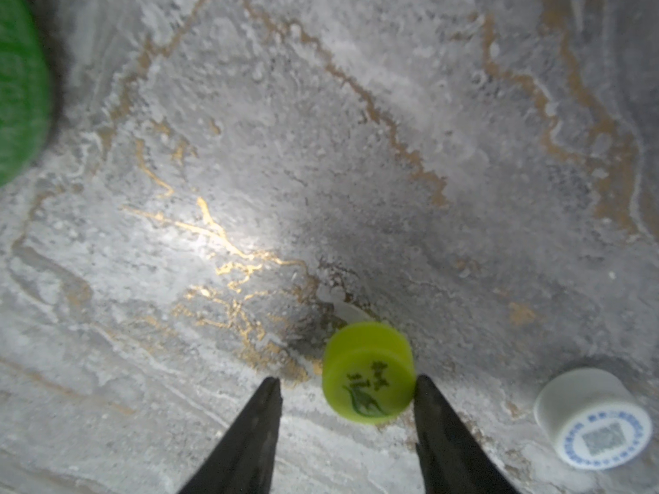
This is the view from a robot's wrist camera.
> If things can only be pushed leftward in the camera's view, which of the green bottle at (15, 97) or the yellow cap at (368, 355) should be pushed to widen the gap between them?
[A] the yellow cap
[B] the green bottle
[B]
> After a left-right mirror of this image, would the green bottle at (15, 97) sit in the left or right half?
[A] right
[B] left
[A]
> If this photo were turned upside down, which would then appear higher in it: the yellow cap at (368, 355) or the green bottle at (15, 97)?
[A] the yellow cap
[B] the green bottle
[A]
> If you scanned the image starting at its right edge, which would you reach last, the white cap at (596, 426) or the yellow cap at (368, 355)?
[A] the yellow cap
[B] the white cap
[A]
